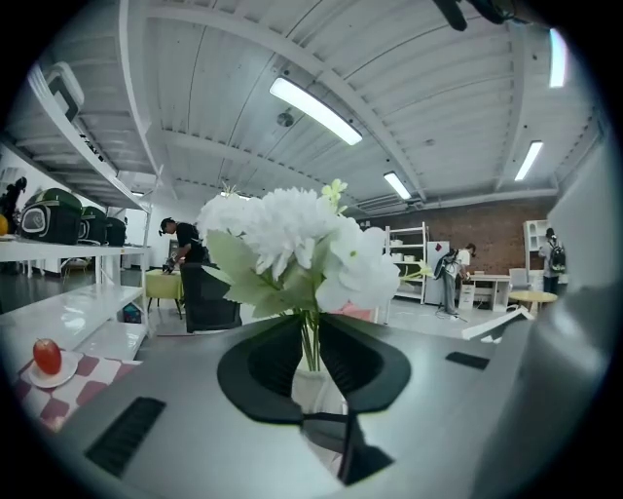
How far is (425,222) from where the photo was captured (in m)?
3.40

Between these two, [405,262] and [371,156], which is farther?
[405,262]

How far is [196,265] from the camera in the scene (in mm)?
895

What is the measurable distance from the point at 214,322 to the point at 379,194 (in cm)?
436.5

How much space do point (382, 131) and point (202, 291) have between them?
8.717 ft

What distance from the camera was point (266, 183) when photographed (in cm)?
350.7

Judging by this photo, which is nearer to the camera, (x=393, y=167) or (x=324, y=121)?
(x=324, y=121)

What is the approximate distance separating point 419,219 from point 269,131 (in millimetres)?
4176

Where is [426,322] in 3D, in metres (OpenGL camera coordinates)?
(2.124, -1.411, -2.059)

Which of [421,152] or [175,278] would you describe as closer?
[175,278]

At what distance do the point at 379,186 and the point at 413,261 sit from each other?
206.4 centimetres

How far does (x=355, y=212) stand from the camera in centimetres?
466.6

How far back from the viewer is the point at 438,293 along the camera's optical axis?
8.977 feet

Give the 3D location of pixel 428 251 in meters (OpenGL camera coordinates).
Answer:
(2.818, -0.181, -2.915)

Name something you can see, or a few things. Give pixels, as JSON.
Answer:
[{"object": "thin stems", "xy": [310, 344]}]

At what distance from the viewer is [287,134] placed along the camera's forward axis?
1.91 metres

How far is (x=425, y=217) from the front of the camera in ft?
11.17

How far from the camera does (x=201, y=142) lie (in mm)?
1770
